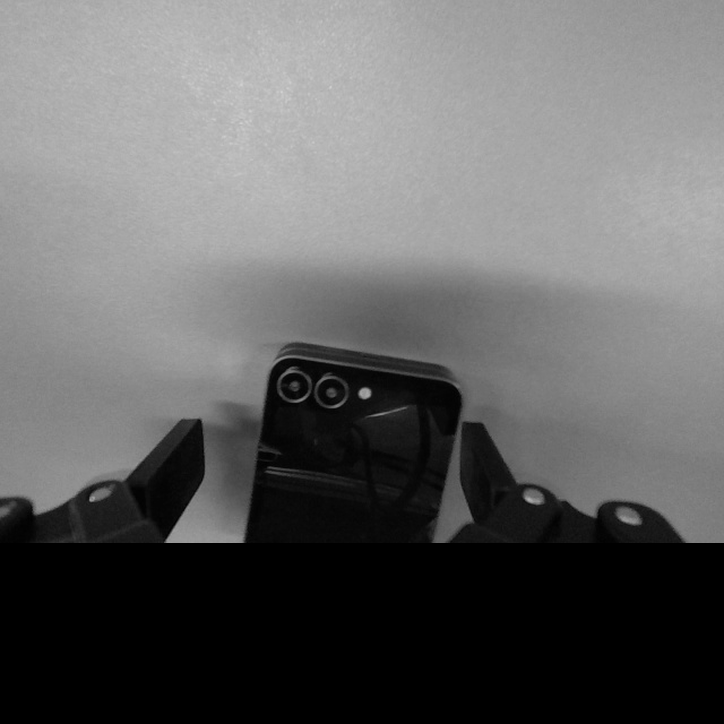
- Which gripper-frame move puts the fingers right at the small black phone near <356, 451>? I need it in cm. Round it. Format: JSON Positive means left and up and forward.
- {"left_cm": -1, "up_cm": 0, "forward_cm": -1}
